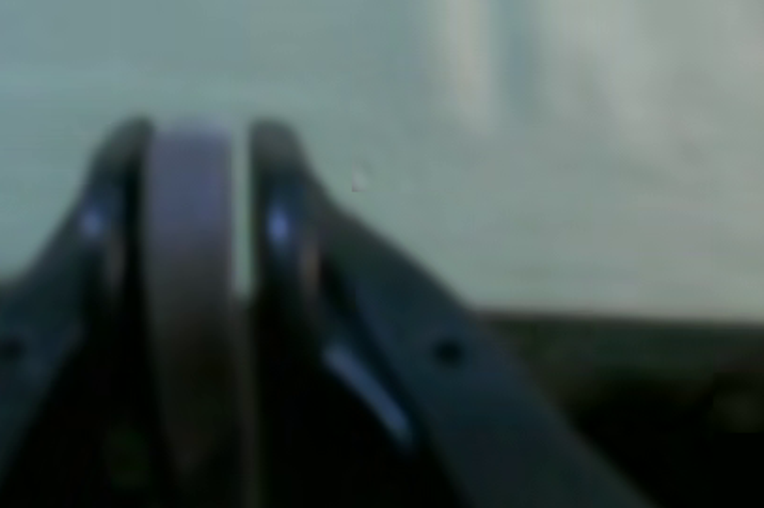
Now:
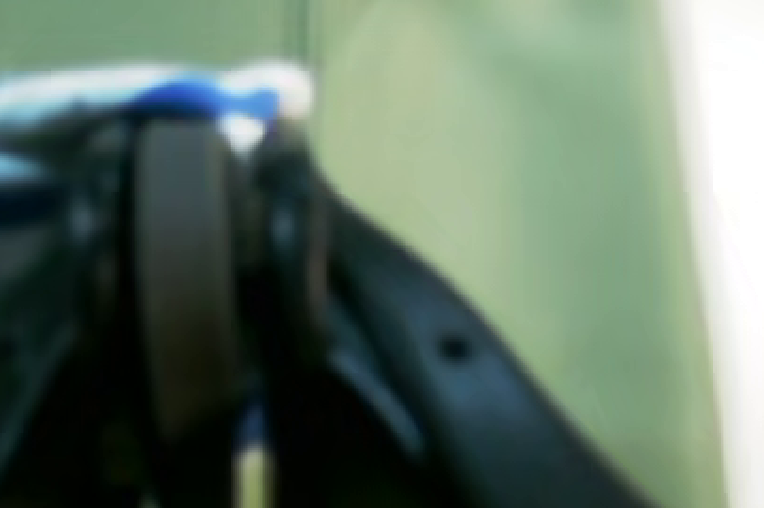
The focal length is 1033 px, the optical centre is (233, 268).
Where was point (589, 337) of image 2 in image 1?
out of view
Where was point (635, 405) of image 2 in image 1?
out of view
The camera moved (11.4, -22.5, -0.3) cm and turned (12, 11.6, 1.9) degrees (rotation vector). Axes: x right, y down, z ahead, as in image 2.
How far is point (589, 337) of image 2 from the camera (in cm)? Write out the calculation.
Same point in image 1: out of view, so can't triangulate
Estimated depth ≈ 37.0 cm
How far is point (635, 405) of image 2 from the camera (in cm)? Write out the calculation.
Same point in image 1: out of view, so can't triangulate
Estimated depth ≈ 36.4 cm
